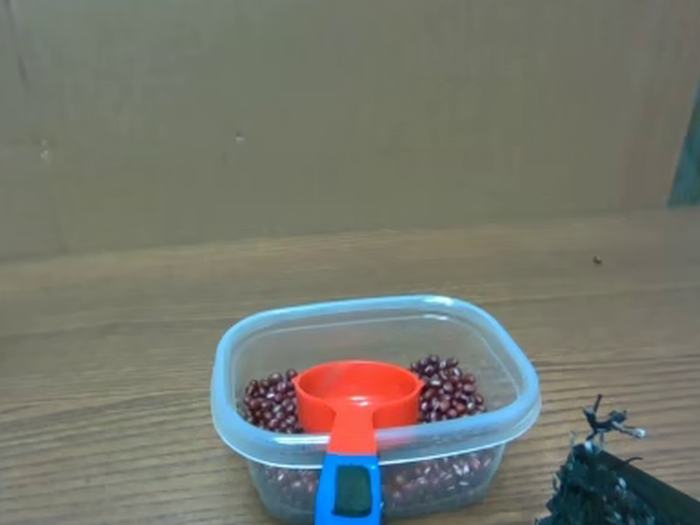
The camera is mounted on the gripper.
- the spot at pixel x=450, y=335/the tub at x=466, y=475 closer to camera: tub at x=466, y=475
- distance from camera to the spot at pixel x=302, y=75 (inches): 22
- line length the spot at pixel x=148, y=444 to the tub at x=466, y=475 (inches): 7
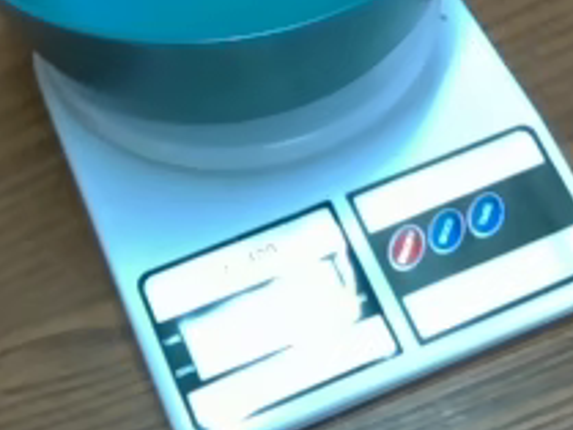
- the scale at x=327, y=253/the spot at pixel x=168, y=86 closer to camera: spot at pixel x=168, y=86
- distance from camera to the spot at pixel x=56, y=236 (inches): 12
- line length the spot at pixel x=168, y=86 to the scale at x=327, y=253 (inches): 3
